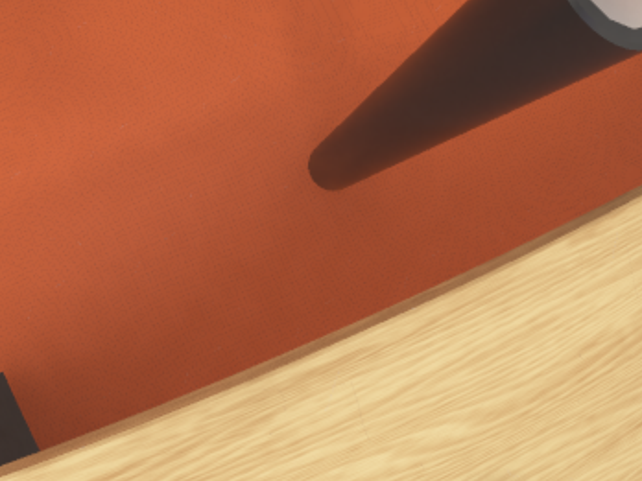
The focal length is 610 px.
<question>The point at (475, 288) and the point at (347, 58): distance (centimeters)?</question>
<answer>Around 87.8 centimeters</answer>
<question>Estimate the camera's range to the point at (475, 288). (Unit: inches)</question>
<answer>Around 11.3 inches</answer>
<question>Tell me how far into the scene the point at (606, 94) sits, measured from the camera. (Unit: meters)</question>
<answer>Around 1.192 meters</answer>
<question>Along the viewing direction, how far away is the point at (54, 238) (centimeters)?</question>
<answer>Around 98.6 centimeters</answer>
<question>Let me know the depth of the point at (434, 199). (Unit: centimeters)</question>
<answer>Around 111.2 centimeters</answer>
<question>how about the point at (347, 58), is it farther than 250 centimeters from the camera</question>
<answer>No</answer>
